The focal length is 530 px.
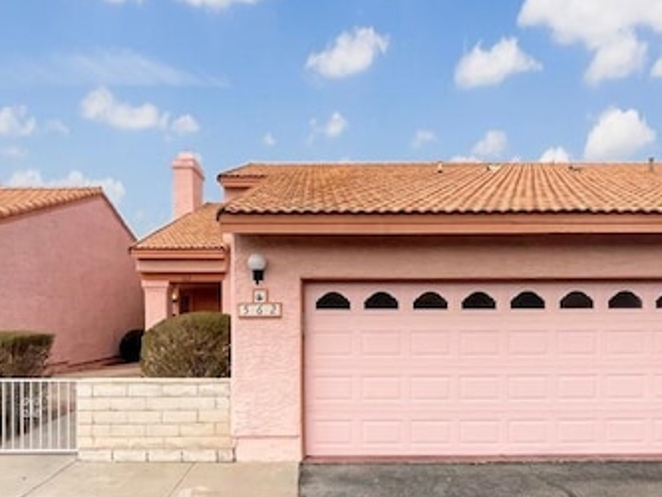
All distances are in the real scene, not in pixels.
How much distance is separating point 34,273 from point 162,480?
396 inches

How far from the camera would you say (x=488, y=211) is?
676cm

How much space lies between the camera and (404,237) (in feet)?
22.9

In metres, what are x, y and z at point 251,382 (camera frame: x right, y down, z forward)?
(-1.01, 1.72, 6.57)

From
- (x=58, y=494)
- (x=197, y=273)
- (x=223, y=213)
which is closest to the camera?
(x=58, y=494)

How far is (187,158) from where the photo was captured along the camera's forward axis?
1714cm

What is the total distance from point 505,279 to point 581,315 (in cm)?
110

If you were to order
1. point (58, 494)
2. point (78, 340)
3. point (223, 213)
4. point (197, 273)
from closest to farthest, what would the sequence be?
point (58, 494), point (223, 213), point (197, 273), point (78, 340)

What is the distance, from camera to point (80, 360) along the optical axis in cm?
1544

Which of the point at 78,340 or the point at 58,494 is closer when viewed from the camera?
the point at 58,494

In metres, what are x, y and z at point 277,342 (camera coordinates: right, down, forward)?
(-0.69, 1.22, 6.64)

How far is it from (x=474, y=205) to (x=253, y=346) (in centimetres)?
334

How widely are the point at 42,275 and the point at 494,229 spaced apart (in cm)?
1224

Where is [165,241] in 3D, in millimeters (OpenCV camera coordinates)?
(-4031, -107, 12992)

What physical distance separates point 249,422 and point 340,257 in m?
2.41

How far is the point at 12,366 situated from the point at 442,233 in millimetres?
6835

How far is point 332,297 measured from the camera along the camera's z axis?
22.9ft

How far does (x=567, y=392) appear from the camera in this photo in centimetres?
686

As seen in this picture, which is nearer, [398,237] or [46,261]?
[398,237]

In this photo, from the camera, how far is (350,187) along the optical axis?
871 cm

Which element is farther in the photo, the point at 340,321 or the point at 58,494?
the point at 340,321

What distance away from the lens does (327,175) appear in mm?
10543

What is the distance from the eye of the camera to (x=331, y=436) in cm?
672
